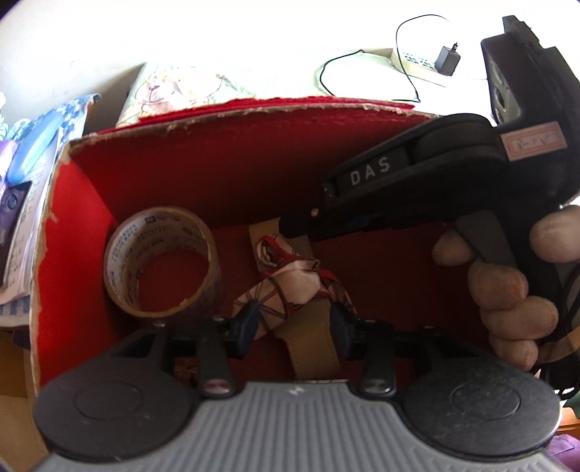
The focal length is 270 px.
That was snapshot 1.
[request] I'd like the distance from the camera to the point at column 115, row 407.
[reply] roughly 1.7 inches
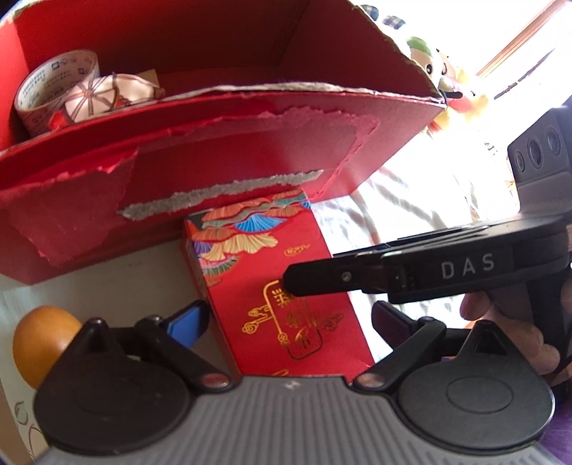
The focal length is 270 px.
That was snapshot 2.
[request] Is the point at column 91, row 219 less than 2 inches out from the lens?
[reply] no
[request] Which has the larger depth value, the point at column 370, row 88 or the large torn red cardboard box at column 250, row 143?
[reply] the point at column 370, row 88
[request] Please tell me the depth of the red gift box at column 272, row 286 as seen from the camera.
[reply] roughly 5.5 inches
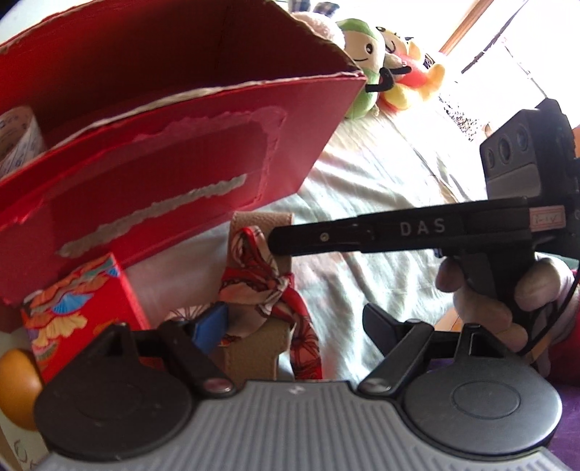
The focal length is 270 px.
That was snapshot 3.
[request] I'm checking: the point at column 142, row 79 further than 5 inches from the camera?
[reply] yes
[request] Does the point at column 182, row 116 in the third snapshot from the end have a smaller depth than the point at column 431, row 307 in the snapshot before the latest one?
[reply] yes
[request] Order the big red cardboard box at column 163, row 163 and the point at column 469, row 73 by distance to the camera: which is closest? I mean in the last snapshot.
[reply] the big red cardboard box at column 163, row 163
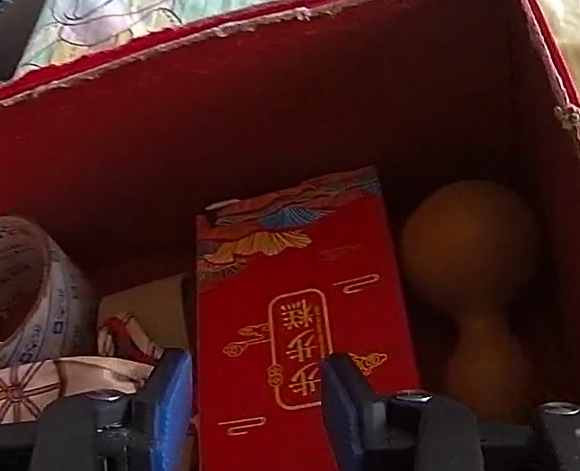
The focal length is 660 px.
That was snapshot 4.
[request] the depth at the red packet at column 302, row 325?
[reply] roughly 9.0 inches
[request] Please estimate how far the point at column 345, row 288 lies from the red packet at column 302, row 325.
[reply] roughly 0.8 inches
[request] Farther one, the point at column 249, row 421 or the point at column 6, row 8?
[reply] the point at column 6, row 8
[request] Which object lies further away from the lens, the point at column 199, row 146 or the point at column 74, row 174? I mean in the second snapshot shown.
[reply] the point at column 199, row 146
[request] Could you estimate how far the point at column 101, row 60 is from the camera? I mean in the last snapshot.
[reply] roughly 8.4 inches
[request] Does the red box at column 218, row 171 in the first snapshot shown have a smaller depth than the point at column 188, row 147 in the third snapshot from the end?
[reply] no
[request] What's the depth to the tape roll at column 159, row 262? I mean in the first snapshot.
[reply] roughly 8.4 inches
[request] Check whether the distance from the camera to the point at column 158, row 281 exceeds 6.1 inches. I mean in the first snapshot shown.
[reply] yes
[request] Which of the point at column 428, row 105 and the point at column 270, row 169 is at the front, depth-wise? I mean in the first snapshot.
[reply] the point at column 270, row 169
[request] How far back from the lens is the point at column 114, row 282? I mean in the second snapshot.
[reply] roughly 5.7 inches
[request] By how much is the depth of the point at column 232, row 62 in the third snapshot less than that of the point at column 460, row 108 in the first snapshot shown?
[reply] 9.5 inches
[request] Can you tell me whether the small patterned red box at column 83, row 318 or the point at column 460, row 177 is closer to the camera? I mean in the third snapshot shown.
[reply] the small patterned red box at column 83, row 318
